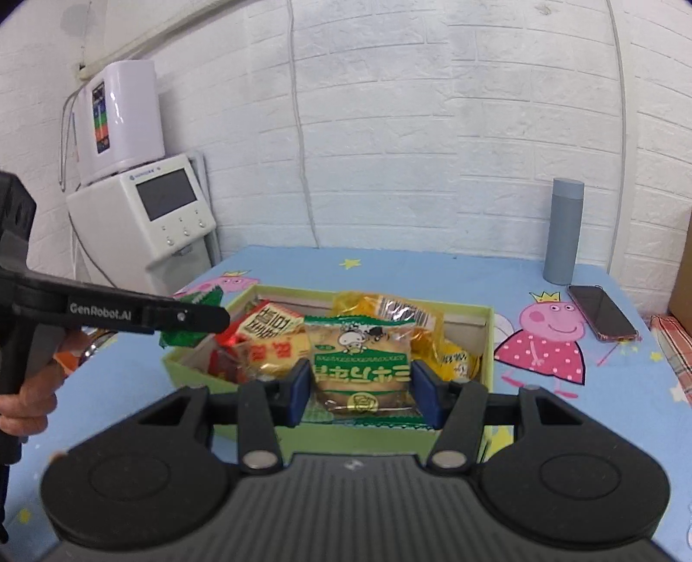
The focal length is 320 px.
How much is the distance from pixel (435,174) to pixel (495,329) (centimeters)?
about 33.2 cm
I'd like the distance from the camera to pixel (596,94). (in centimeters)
about 39.4 cm
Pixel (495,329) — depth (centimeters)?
about 40.6 cm
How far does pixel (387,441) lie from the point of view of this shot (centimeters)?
about 18.7 cm
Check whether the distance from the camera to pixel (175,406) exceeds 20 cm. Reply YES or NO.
NO
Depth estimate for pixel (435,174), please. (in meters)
about 0.585 m
